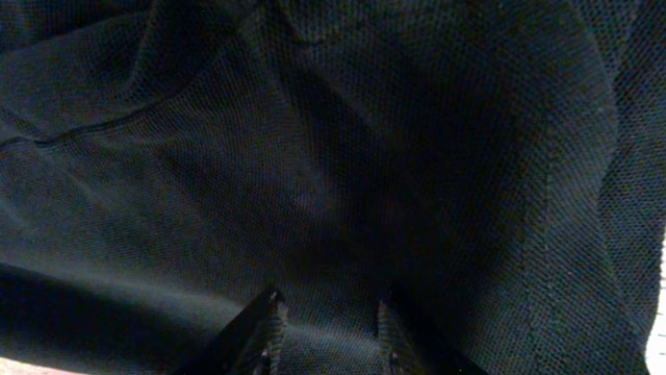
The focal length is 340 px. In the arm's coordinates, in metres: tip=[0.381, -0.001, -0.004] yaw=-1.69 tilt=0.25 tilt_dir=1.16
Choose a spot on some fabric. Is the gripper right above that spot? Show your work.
Fabric: pixel (331, 149)
Spot straight below the gripper: (329, 310)
Gap right in the image ≈ 0.004 m
Gap up in the image ≈ 0.050 m
Image right, in the arm's axes = (cos(yaw), sin(yaw)) = (cos(-1.69), sin(-1.69)) = (-0.119, -0.993)
Image up, in the arm's axes = (-sin(yaw), cos(yaw)) = (0.993, -0.119)
Move = gap right × image right + gap up × image up = 0.004 × (-0.119, -0.993) + 0.050 × (0.993, -0.119) = (0.049, -0.010) m
New position = tip + move = (0.381, -0.001) + (0.049, -0.010) = (0.430, -0.011) m
Length of the move = √(0.049² + (-0.010)²) = 0.050 m
Lined up (within 0.02 m)? 0.050 ≥ 0.02, so no
